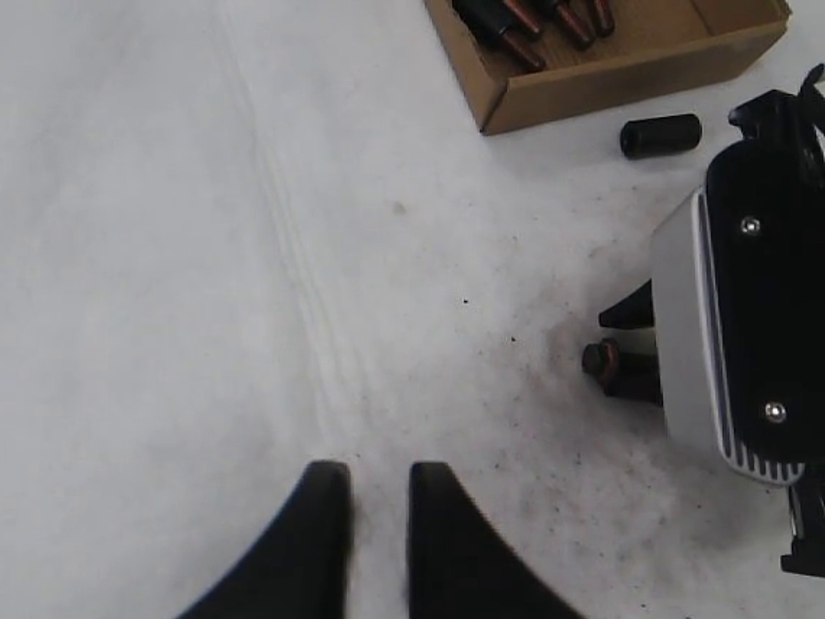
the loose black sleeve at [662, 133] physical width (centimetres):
1.9
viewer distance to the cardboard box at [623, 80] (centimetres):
34.6
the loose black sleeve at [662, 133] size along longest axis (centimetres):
3.8
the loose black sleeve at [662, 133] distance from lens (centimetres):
34.7
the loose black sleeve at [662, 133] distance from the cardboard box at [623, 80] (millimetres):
32
